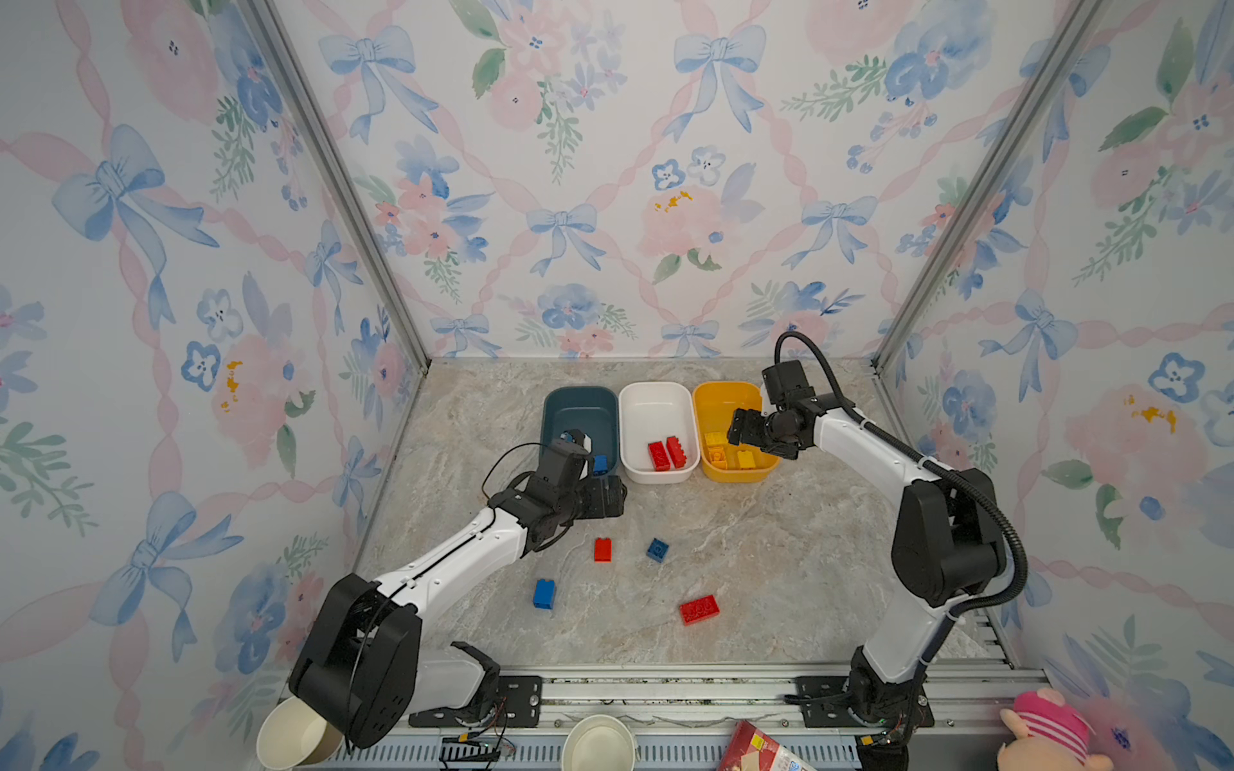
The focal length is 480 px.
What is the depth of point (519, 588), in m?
0.870
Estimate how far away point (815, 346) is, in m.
0.718
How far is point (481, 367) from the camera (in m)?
1.221
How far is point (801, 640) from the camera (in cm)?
81.7
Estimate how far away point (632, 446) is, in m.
1.064
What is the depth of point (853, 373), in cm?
121.5
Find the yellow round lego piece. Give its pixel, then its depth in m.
(716, 453), 1.006 m
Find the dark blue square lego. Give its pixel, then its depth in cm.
(657, 549), 89.9 cm
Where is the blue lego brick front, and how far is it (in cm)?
(544, 590), 85.3 cm
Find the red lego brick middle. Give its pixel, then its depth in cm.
(679, 457), 102.4 cm
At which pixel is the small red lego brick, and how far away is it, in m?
(603, 547), 0.915 m
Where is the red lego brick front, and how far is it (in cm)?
(695, 611), 83.2 cm
